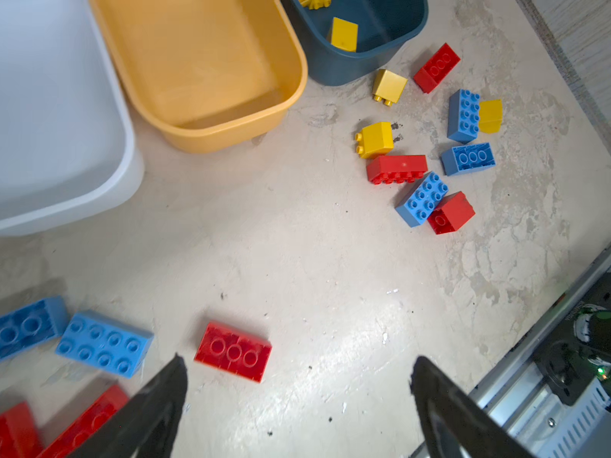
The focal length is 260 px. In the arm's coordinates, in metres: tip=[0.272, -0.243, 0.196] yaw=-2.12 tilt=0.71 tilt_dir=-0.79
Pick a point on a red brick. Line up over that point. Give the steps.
Red brick: at (232, 351)
Where the gripper would land: (261, 313)
Offset right in the picture ≈ -0.027 m
Offset up in the picture ≈ -0.029 m
Picture right, in the arm's axes = (cos(yaw), sin(yaw)) = (cos(-2.12), sin(-2.12)) = (-0.522, -0.853)
Picture up, in the arm's axes = (-sin(yaw), cos(yaw)) = (0.853, -0.522)
Move = offset right × picture right + offset up × picture up = -0.027 × (-0.522, -0.853) + (-0.029) × (0.853, -0.522) = (-0.011, 0.038) m
Target = tip + move = (0.272, -0.243) + (-0.011, 0.038) = (0.261, -0.205) m
Distance to move = √((-0.011)² + 0.038²) = 0.040 m
Already lined up (within 0.02 m)? 0.040 ≥ 0.02, so no
